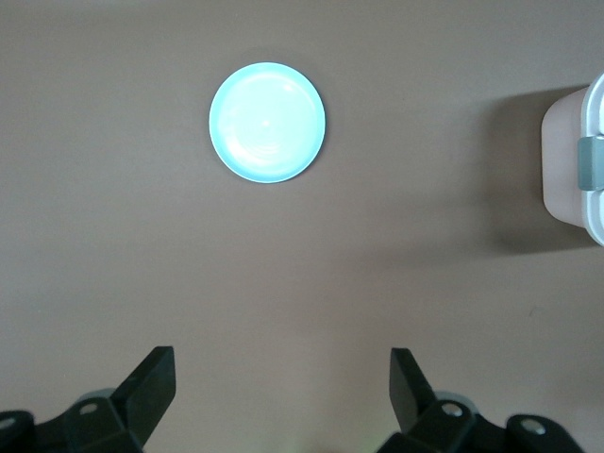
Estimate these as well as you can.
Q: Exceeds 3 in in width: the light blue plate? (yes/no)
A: Yes.
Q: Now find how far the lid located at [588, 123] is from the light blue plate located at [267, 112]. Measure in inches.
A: Somewhere around 17.0 in.
